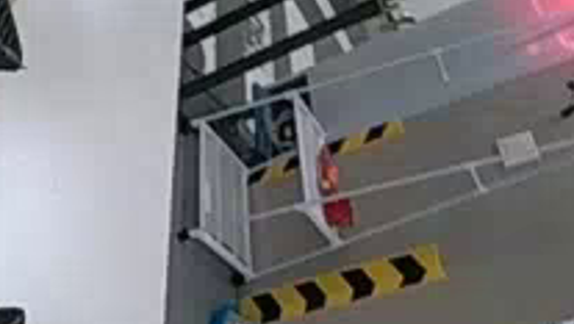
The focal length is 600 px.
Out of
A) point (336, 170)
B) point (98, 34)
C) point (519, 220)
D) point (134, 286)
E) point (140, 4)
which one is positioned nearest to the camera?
point (134, 286)

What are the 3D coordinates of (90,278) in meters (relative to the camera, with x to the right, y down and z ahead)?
(-0.136, 0.080, 0.404)

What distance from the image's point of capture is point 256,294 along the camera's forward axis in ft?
7.730

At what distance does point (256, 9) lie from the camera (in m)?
2.563

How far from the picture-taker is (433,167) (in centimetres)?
234.6

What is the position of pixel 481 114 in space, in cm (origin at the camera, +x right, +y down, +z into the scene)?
(74.3, -17.9, 238.2)

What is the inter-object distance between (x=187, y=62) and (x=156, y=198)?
2.219 m

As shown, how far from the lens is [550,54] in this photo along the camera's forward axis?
240.0cm

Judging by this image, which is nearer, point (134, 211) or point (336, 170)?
point (134, 211)

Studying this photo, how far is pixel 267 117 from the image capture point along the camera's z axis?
2.936 m

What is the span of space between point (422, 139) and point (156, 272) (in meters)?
2.077

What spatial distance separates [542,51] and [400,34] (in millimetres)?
653

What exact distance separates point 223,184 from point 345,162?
1.718 feet

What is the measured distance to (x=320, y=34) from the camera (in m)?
2.353

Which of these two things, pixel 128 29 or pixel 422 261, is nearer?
pixel 128 29

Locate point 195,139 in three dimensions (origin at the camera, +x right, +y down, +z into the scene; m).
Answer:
(-0.387, -0.091, 2.516)

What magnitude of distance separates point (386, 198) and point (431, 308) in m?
0.467

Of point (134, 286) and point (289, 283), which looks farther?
point (289, 283)

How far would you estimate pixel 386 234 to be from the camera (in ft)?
7.393

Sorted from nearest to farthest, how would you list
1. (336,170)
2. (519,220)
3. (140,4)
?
(140,4), (519,220), (336,170)

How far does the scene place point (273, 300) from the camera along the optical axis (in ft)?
7.678

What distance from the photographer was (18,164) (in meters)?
0.379

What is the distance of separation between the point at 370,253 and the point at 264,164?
27.69 inches
